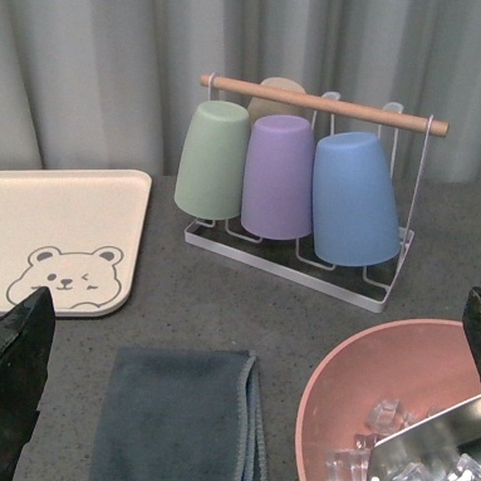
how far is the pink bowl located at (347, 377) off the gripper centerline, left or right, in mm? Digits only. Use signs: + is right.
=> 81
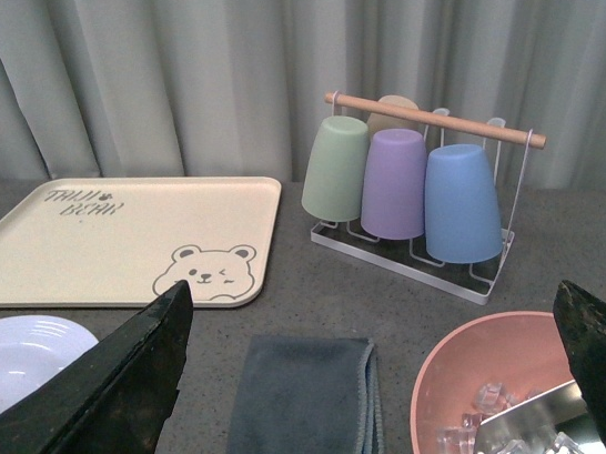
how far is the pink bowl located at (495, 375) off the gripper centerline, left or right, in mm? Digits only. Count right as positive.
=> 120
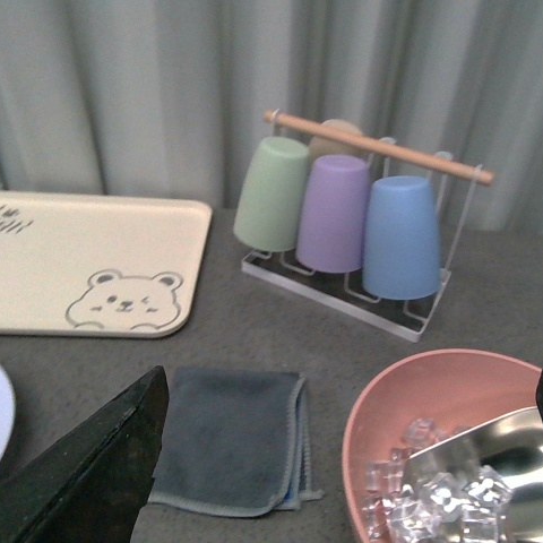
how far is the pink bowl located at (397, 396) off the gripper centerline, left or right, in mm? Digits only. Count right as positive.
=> 57
